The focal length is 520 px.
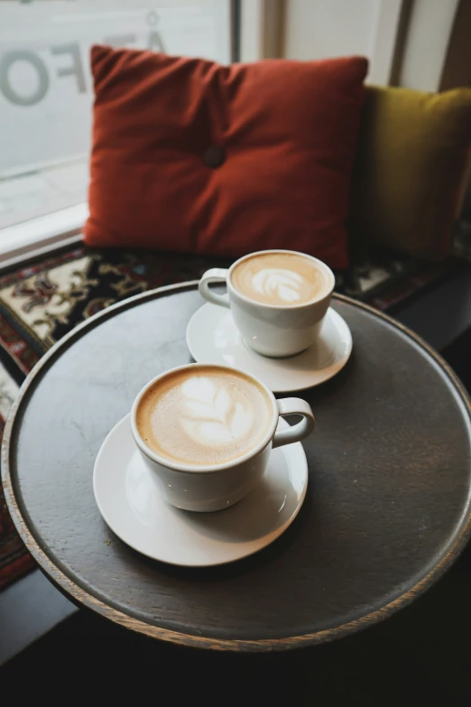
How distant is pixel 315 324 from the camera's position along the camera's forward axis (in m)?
0.65

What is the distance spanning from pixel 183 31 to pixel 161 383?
1.51 meters

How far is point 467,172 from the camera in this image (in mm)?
1183

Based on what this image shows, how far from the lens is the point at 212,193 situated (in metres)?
1.16

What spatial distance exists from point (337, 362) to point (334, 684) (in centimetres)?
55

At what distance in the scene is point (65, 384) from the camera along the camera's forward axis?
67cm

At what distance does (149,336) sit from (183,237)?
1.62 ft

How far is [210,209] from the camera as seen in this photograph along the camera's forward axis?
3.82 feet

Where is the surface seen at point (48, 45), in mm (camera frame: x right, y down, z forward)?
(-502, -826, 1403)

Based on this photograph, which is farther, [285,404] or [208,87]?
[208,87]

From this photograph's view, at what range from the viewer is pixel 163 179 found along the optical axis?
3.77ft

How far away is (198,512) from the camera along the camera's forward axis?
498 mm

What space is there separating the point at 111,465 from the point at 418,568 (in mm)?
312

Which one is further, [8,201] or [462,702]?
[8,201]

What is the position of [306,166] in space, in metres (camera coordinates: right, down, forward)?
(0.15, -0.40, 1.12)

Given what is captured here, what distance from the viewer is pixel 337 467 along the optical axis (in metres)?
0.57

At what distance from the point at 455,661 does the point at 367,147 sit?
1.05 meters

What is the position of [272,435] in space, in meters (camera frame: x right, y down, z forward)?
(0.03, 0.07, 0.46)

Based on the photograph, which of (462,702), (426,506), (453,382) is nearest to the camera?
(426,506)

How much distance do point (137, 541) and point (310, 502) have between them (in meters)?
0.18

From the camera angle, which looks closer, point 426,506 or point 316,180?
point 426,506

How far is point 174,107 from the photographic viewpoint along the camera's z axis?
45.2 inches

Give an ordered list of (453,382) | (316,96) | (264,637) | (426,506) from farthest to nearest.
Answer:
(316,96), (453,382), (426,506), (264,637)
